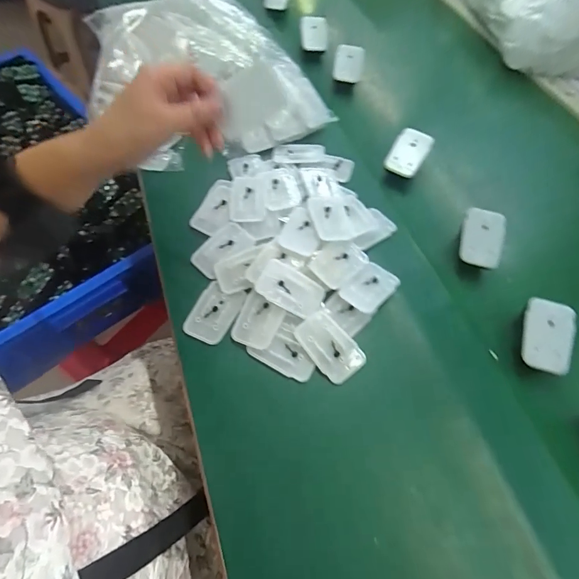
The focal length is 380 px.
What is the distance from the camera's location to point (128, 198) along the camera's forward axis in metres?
0.61

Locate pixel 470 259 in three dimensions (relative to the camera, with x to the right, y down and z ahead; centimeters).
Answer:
(20.4, -3.4, 42.3)

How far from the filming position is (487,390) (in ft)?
1.26

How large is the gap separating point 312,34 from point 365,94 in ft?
0.48

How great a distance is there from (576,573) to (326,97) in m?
0.65

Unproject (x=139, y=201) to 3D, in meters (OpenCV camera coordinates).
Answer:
(-0.246, -0.144, 0.615)

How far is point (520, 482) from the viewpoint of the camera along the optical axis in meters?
0.37

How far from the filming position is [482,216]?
0.43 meters

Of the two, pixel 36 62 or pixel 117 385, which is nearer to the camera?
pixel 117 385

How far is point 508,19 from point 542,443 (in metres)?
0.63

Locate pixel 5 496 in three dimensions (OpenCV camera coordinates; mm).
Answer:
(-167, 122, 221)

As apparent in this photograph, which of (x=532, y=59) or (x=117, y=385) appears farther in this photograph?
(x=532, y=59)

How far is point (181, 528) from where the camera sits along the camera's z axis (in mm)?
354

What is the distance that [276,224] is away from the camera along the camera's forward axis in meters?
0.44

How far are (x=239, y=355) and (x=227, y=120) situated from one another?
22.7cm

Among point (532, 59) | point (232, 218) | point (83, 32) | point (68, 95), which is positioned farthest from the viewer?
point (83, 32)

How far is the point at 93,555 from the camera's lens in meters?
0.28

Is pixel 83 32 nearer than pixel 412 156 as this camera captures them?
No

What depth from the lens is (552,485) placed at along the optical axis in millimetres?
358

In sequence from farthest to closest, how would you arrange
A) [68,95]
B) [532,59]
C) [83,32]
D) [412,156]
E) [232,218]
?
[83,32], [68,95], [532,59], [412,156], [232,218]

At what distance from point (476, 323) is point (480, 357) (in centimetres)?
4.1

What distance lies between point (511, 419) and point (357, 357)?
16.9cm

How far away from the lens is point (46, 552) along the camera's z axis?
221 millimetres
